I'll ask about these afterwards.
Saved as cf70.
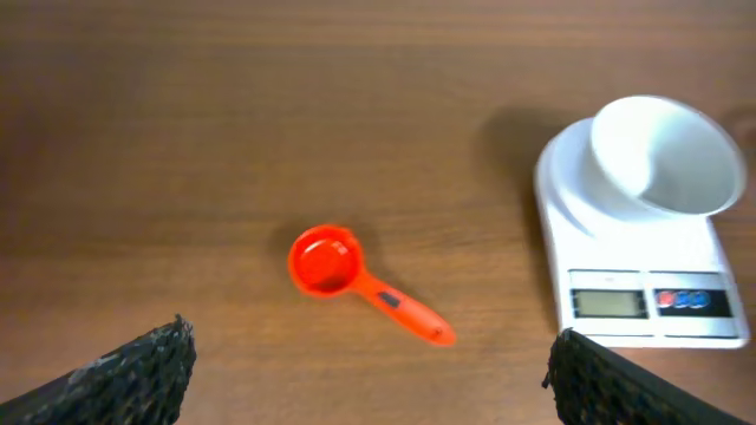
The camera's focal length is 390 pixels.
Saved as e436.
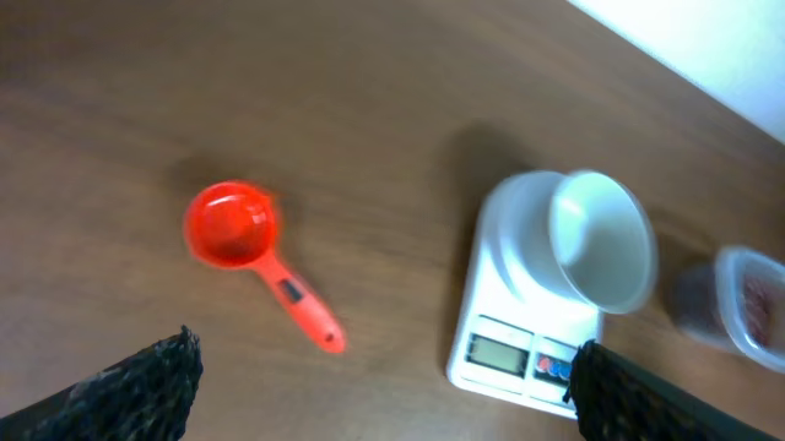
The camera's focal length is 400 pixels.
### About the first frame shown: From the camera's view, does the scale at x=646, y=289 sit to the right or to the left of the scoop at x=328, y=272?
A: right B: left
A

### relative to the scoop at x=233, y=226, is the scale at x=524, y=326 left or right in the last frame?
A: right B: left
A

